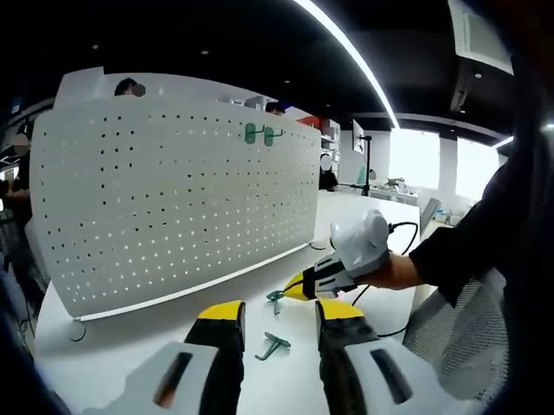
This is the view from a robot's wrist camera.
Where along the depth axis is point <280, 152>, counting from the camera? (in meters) Approx. 0.42 m.
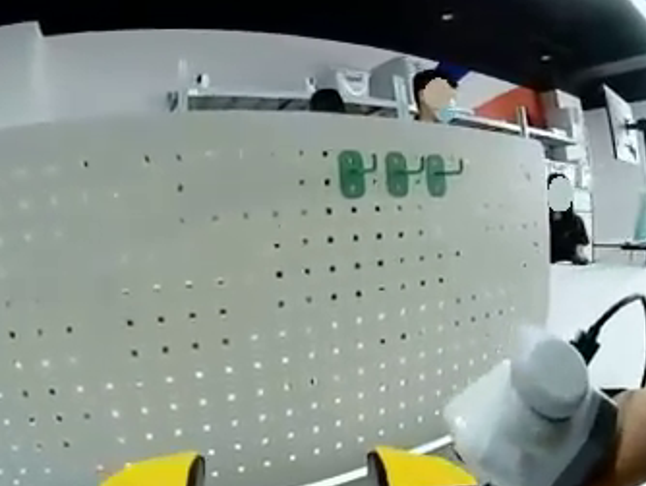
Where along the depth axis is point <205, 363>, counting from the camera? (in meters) Approx. 0.32 m.
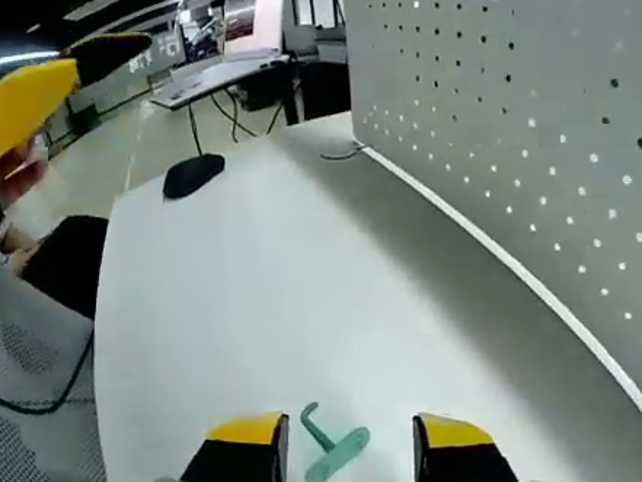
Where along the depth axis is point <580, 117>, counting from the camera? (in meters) Approx. 0.13 m.
